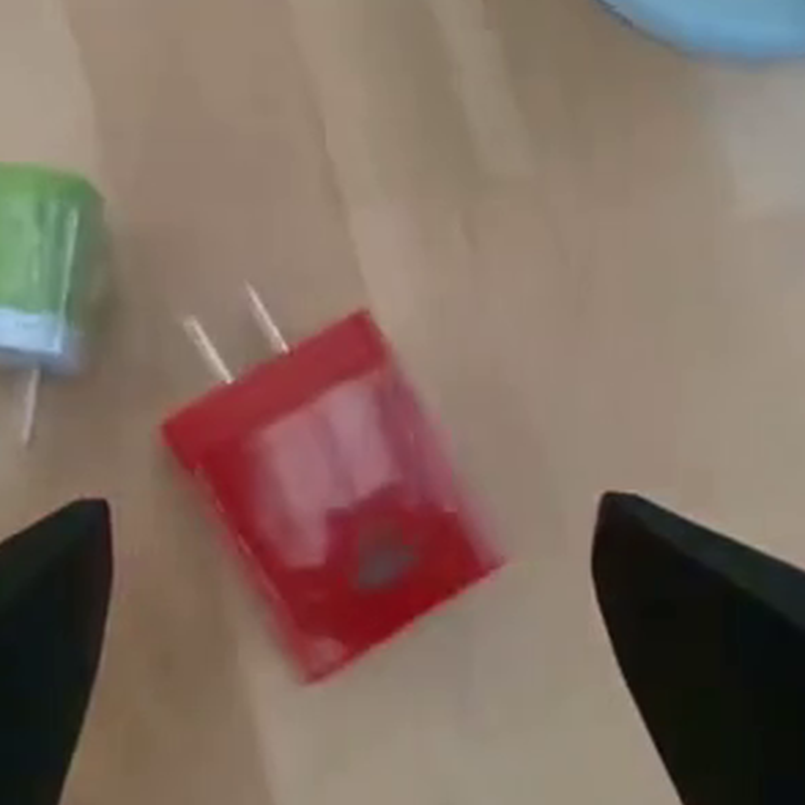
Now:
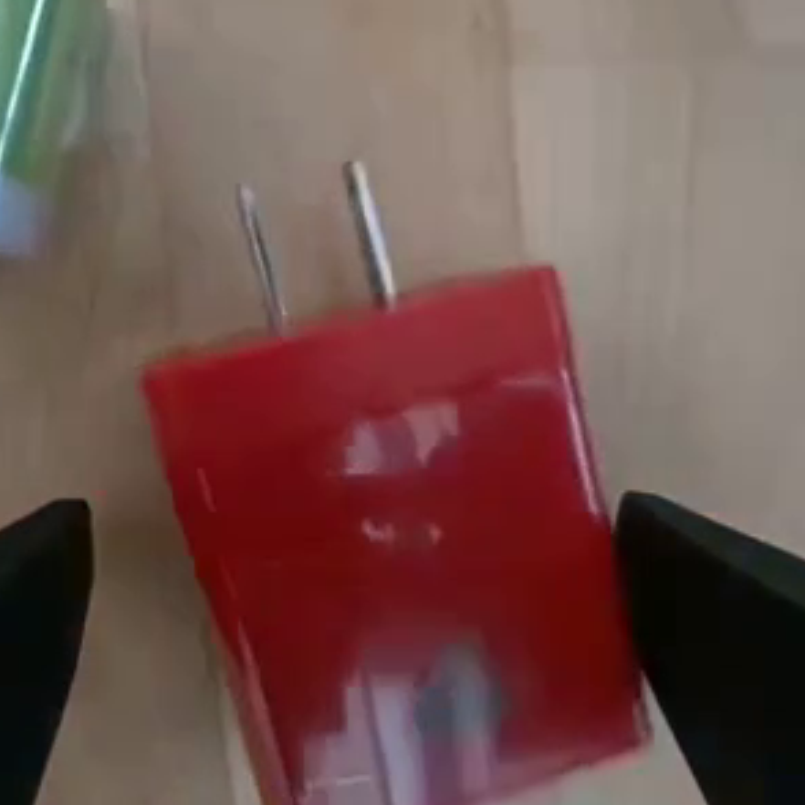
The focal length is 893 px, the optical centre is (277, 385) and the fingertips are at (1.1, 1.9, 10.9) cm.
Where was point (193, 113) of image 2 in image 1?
[160, 275]
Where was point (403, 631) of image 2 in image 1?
[338, 527]
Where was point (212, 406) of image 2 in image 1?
[202, 427]
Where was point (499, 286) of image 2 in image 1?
[339, 325]
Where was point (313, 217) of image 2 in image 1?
[237, 321]
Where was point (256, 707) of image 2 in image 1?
[267, 587]
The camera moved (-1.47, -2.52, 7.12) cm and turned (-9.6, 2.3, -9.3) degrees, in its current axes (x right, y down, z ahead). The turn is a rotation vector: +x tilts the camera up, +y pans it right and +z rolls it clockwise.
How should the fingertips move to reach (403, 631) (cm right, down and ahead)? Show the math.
Match in image 1: (338, 527)
Lens distortion: small
Corrected for the turn = (338, 527) rotated by (9.6, -2.3, 9.3) degrees = (290, 382)
Disparity in y = 382 - 631 = -249 px
Pixels from centre = 382 - 385 = -3 px
Depth = (focal length · move down - pixels from centre · move ahead) / disparity = (893 · (-2.52) - (-3) · 7.12) / (-249) = (-2250.36 - (-21.36)) / (-249) = -2229 / (-249) = 9.0 cm
Right of the camera = (x - centre x) · depth / focal length = (403 - 277) · 9.0 / 893 = 1.3 cm
Down from the camera = (y - centre y) · depth / focal length = (631 - 385) · 9.0 / 893 = 2.5 cm
Offset = (right, down, depth) - fingertips = (1.3, 2.5, 9.0) - (1.1, 1.9, 10.9) = (0.2, 0.6, -1.9) cm
Is that point where the fingertips would close? yes
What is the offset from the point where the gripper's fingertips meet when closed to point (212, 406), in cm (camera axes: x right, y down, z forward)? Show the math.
Match in image 1: (202, 427)
Lens distortion: small
Corrected for the turn = (202, 427) rotated by (9.6, -2.3, 9.3) degrees = (171, 261)
Disparity in y = 261 - 406 = -145 px
Pixels from centre = 261 - 385 = -124 px
Depth = (focal length · move down - pixels from centre · move ahead) / disparity = (893 · (-2.52) - (-124) · 7.12) / (-145) = (-2250.36 - (-882.88)) / (-145) = -1367.48 / (-145) = 9.4 cm
Right of the camera = (x - centre x) · depth / focal length = (212 - 277) · 9.4 / 893 = -0.7 cm
Down from the camera = (y - centre y) · depth / focal length = (406 - 385) · 9.4 / 893 = 0.2 cm
Offset = (right, down, depth) - fingertips = (-0.7, 0.2, 9.4) - (1.1, 1.9, 10.9) = (-1.8, -1.7, -1.5) cm
Is that point where the fingertips would close? no
